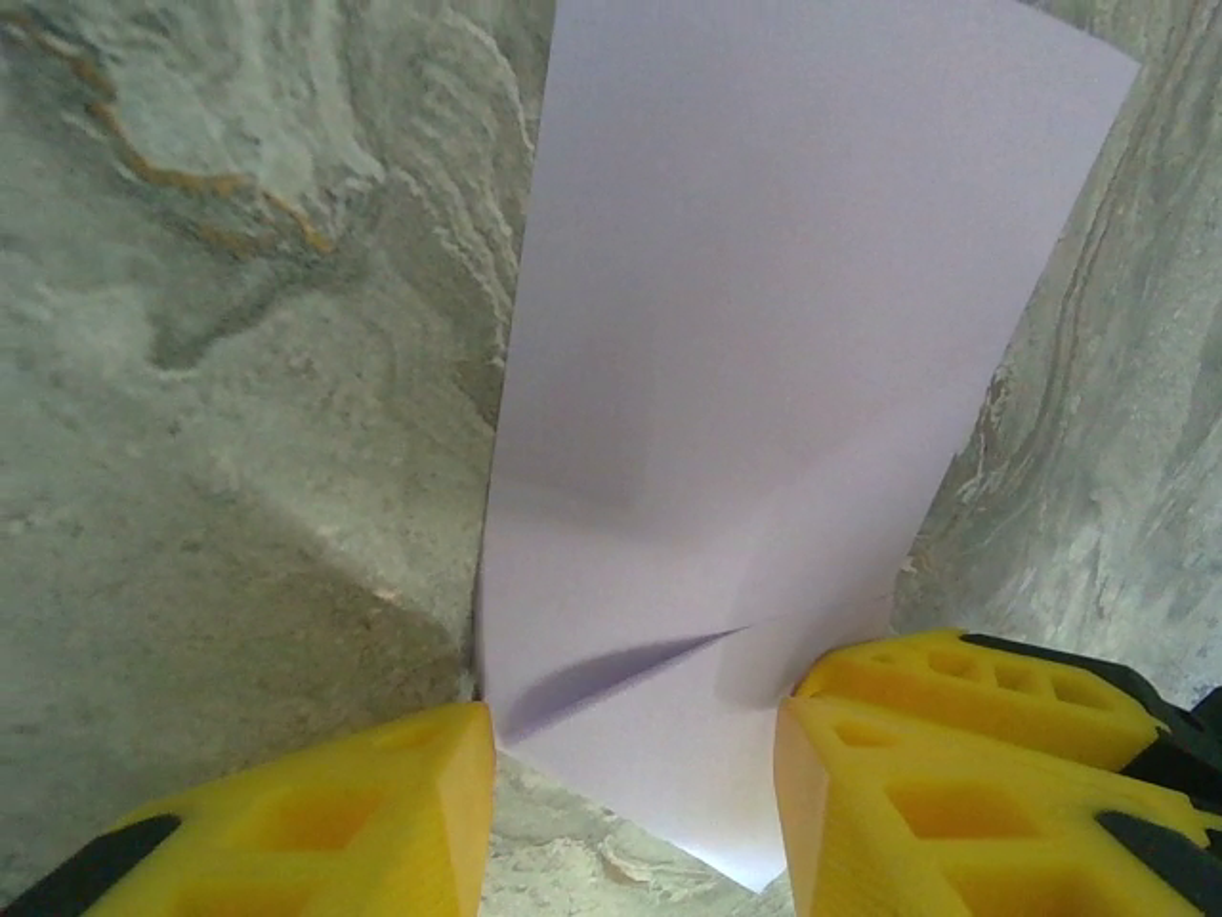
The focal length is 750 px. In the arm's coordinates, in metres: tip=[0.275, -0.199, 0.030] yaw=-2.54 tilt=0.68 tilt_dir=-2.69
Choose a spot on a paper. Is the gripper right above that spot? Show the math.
Paper: pixel (799, 201)
Where the gripper would land: (554, 661)
Gap right in the image ≈ 0.039 m
Gap up in the image ≈ 0.057 m
Image right, in the arm's axes = (cos(yaw), sin(yaw)) = (cos(-2.54), sin(-2.54)) = (-0.824, -0.566)
Image up, in the arm's axes = (-sin(yaw), cos(yaw)) = (0.566, -0.824)
Move = gap right × image right + gap up × image up = 0.039 × (-0.824, -0.566) + 0.057 × (0.566, -0.824) = (0.000, -0.069) m
Goal = tip + move = (0.275, -0.199) + (0.000, -0.069) = (0.275, -0.268) m
Length of the move = √(0.000² + (-0.069)²) = 0.069 m
Lined up (within 0.02 m)? 0.069 ≥ 0.02, so no
